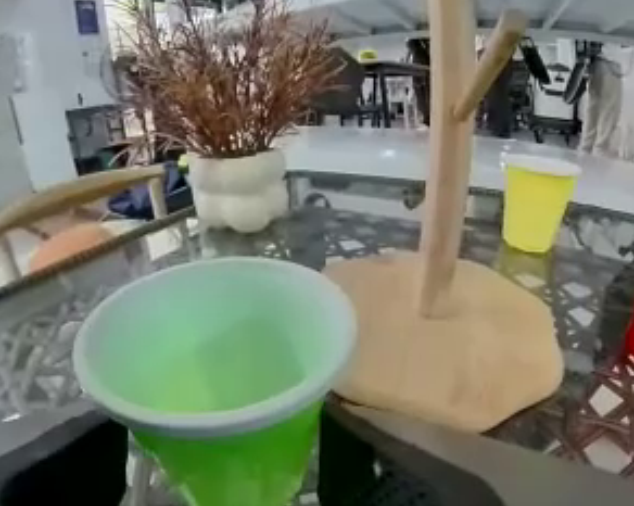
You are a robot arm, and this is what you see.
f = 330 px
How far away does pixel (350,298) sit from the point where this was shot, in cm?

21.8 cm

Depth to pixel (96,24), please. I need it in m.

2.932 m

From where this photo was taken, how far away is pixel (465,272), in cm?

24.4 cm

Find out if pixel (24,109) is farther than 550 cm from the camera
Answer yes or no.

No

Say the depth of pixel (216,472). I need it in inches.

2.6 in

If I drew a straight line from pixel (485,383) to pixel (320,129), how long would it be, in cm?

127.0 cm

